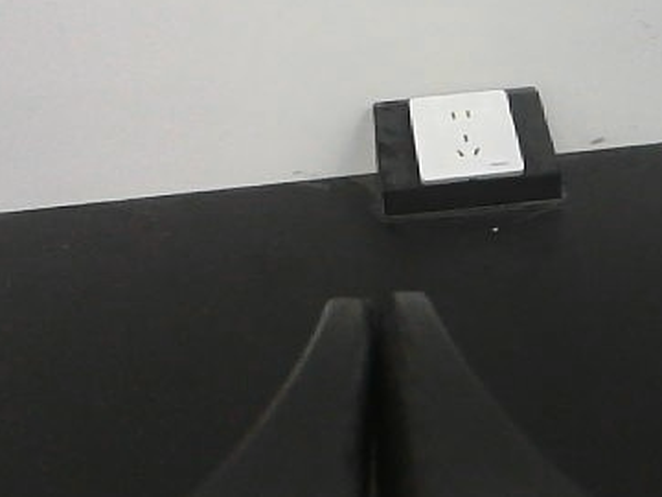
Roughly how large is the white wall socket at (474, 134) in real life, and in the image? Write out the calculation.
Real span ~ 8.5 cm
Edges: (415, 142), (515, 130)
Span in pixels = sqrt((515 - 415)**2 + (142 - 130)**2) = 101 px
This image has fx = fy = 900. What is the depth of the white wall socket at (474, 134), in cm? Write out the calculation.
Distance from the camera = focal length * real span / span in pixels = 900 * 8.5 / 101 = 75.7 cm
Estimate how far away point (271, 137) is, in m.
0.809
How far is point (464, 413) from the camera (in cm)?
8.6
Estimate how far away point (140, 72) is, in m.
0.778
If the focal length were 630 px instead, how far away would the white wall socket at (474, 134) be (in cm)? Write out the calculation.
Distance from the camera = focal length * real span / span in pixels = 630 * 8.5 / 101 = 53.0 cm
